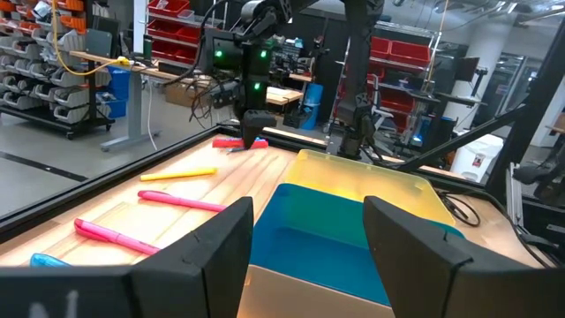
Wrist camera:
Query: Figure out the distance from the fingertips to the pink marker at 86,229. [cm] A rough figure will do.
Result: 34
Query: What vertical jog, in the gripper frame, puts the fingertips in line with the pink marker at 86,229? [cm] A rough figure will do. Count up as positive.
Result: -13
